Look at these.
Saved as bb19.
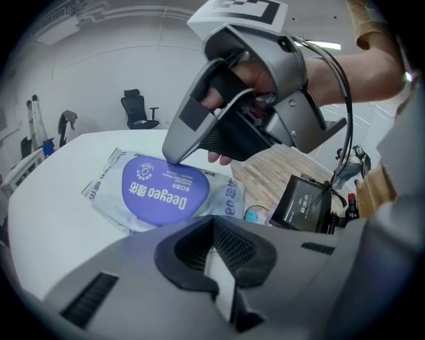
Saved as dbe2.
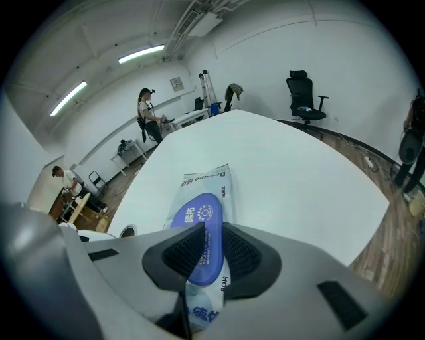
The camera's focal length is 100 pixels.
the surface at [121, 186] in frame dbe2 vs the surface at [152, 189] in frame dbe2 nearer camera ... the surface at [152, 189] in frame dbe2
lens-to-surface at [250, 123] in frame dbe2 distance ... 1.3 ft
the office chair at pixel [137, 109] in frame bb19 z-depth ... 5.3 ft
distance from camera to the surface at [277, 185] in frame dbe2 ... 0.5 ft
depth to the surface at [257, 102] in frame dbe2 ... 6.9 ft
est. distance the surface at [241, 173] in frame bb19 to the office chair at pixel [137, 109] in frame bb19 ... 7.9 ft
